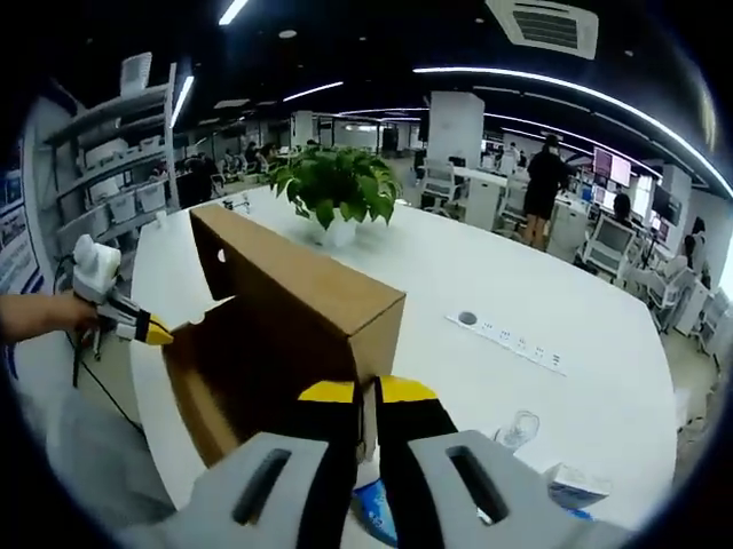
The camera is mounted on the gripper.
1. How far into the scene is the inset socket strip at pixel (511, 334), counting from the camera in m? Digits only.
0.41
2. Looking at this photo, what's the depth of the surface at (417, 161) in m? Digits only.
5.12
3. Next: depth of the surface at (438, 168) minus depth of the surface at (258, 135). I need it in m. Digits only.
-2.31
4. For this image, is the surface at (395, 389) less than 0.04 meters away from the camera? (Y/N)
N
